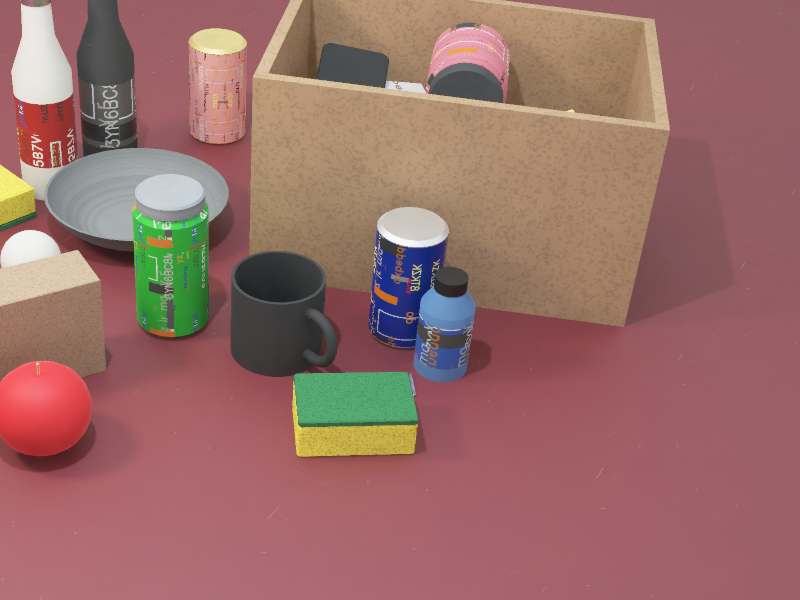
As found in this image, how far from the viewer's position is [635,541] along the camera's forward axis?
1014mm

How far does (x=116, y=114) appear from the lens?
4.459 feet

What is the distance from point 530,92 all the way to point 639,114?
16.6 cm

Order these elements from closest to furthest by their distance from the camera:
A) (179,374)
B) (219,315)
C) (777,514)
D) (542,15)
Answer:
(777,514) → (179,374) → (219,315) → (542,15)

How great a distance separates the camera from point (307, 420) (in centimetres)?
104.0

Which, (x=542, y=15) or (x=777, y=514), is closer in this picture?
(x=777, y=514)

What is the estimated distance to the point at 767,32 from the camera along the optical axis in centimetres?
192.0

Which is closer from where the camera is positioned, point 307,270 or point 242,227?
point 307,270

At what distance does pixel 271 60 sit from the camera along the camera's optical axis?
3.863 ft

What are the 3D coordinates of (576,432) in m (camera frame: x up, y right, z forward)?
(-0.118, 0.157, 1.118)

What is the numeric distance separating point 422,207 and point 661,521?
0.37 m

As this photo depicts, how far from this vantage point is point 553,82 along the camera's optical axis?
1.38 metres

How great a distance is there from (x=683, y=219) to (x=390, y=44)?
388 mm

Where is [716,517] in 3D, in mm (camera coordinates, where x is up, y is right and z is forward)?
(-181, 263, 1045)

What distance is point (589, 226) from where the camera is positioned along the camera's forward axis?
47.04 inches

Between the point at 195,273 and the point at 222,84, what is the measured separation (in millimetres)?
370

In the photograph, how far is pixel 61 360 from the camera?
1.10 meters
